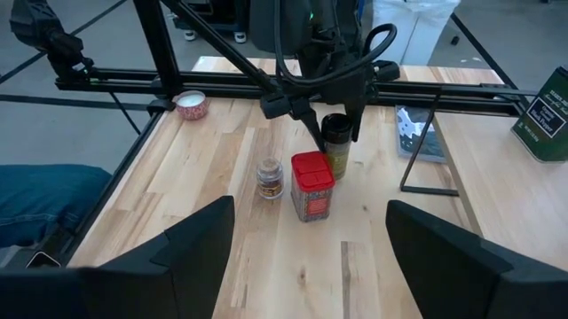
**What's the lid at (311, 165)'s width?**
Approximately 4.7 centimetres

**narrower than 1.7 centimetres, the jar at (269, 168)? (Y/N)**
N

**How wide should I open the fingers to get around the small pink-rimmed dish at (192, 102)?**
Approximately 6.2 centimetres

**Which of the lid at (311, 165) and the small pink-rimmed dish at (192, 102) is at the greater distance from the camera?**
The small pink-rimmed dish

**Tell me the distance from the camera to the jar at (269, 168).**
Approximately 41.6 centimetres

